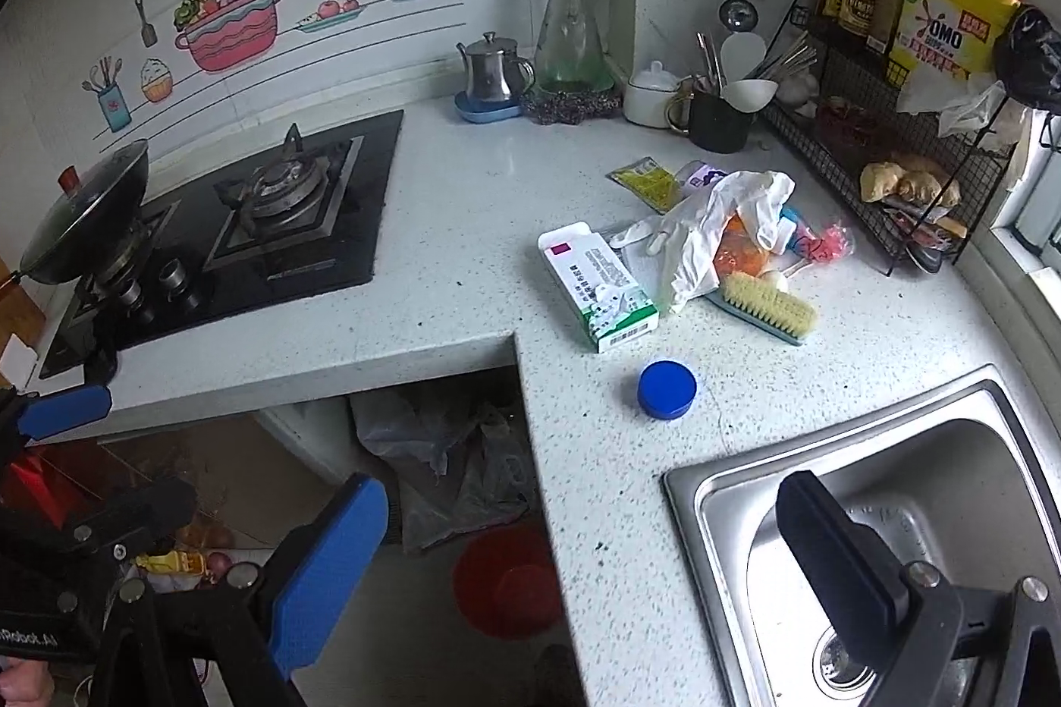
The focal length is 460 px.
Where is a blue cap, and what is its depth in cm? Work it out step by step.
Position in the image: (666, 388)
Opposite edges: (638, 377), (692, 404)
Size in pixels = √((692 − 638)² + (404 − 377)²) = 60 px
Real size ≈ 4.5 cm
Distance from the camera = focal length × real size / size in pixels = 460 × 4.5 / 60 = 34.5 cm
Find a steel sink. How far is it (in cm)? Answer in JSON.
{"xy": [922, 507], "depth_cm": 43.1}
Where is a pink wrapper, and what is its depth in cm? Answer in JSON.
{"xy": [827, 242], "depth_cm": 41.1}
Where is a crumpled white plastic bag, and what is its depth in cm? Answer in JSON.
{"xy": [706, 234], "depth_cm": 38.7}
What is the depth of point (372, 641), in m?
0.838
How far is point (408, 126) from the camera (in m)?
0.639
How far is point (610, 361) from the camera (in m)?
0.375
